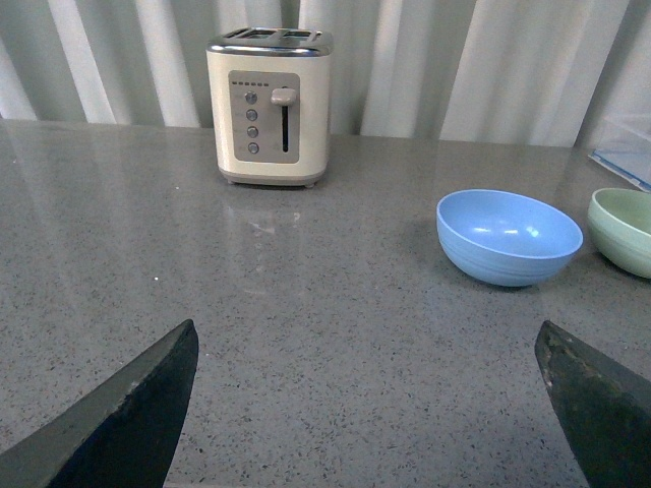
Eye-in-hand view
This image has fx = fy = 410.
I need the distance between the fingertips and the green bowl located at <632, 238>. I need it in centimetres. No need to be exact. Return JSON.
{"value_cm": 40}
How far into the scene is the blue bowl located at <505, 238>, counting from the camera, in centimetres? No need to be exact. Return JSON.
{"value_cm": 44}
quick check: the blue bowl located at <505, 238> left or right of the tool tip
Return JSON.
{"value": "right"}
